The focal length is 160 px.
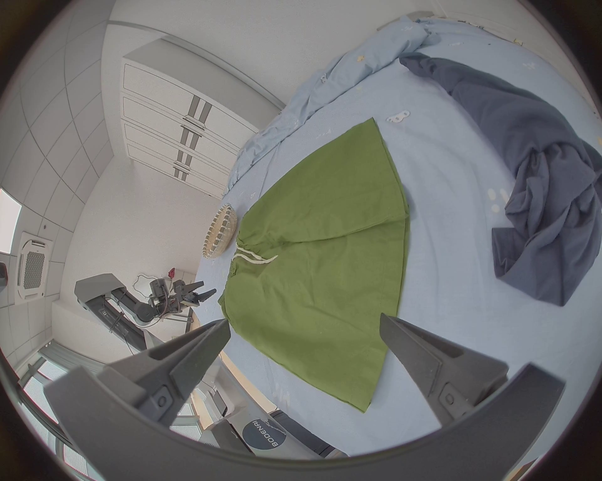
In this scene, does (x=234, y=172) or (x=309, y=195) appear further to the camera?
(x=234, y=172)

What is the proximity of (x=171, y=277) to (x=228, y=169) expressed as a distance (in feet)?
8.01

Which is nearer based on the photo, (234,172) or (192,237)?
(234,172)

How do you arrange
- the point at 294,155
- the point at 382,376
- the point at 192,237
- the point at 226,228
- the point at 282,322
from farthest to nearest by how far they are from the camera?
the point at 192,237, the point at 226,228, the point at 294,155, the point at 282,322, the point at 382,376

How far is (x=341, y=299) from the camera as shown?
0.708ft

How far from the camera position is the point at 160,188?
2.05 meters

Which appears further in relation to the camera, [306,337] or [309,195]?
[309,195]

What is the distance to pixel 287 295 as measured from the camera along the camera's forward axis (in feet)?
0.95

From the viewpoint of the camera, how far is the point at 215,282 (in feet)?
2.20

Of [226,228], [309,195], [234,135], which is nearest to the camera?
[309,195]

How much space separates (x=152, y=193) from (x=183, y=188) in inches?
21.90

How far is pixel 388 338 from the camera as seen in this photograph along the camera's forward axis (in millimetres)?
78

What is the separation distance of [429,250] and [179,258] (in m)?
3.64

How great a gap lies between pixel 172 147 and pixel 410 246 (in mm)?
2303

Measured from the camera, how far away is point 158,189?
204.3 cm

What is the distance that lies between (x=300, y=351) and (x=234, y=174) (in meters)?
1.19

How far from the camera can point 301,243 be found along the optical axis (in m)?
0.30

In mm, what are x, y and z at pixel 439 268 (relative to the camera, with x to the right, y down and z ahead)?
(150, 29, 141)

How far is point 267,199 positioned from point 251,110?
4.395 ft

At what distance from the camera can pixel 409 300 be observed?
0.15 meters

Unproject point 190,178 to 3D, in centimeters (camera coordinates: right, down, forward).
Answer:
(-156.7, -90.0, 196.7)

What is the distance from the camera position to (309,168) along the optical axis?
0.36m

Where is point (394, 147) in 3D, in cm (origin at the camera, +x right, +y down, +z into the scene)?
(16.5, -16.3, 23.3)
